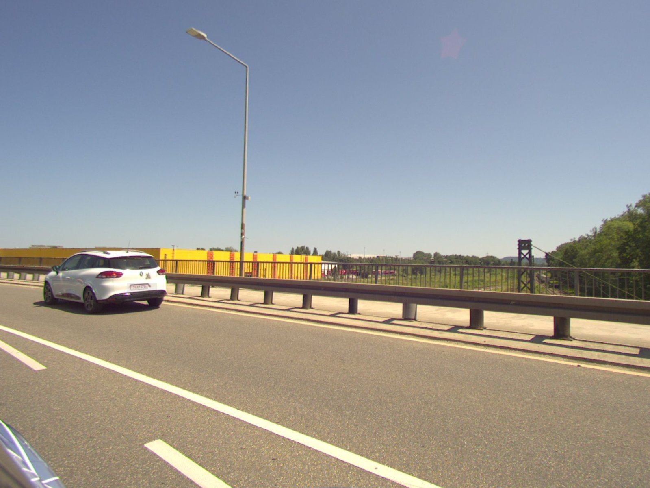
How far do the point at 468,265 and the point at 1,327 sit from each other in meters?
9.90

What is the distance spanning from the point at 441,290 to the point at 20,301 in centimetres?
1227

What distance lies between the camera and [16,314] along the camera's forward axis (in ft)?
32.0

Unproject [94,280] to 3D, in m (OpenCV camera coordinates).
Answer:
(-5.20, 0.79, 9.36)

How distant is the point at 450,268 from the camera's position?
393 inches

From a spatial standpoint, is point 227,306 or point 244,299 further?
point 244,299

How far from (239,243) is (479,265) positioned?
29.9 feet

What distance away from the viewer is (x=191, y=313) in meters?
9.62

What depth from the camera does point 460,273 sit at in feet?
31.9

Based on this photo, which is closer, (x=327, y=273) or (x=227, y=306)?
(x=227, y=306)

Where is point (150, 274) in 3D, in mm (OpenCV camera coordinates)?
(-3959, 676, 9346)

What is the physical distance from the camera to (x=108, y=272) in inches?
361

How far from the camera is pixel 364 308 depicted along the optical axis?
972 centimetres

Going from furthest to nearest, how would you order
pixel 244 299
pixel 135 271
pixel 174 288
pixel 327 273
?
pixel 327 273 → pixel 244 299 → pixel 174 288 → pixel 135 271

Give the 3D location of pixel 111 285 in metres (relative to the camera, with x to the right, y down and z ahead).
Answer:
(-4.68, 0.88, 9.06)

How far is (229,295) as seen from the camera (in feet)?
42.2

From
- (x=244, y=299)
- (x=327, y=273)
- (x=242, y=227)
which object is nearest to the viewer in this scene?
(x=244, y=299)

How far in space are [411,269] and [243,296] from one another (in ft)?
17.5

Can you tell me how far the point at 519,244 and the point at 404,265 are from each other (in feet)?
13.2

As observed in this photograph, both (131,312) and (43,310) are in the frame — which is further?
(43,310)

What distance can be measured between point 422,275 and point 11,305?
11243 millimetres

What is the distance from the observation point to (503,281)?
923 cm

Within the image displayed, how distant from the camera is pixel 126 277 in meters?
9.15
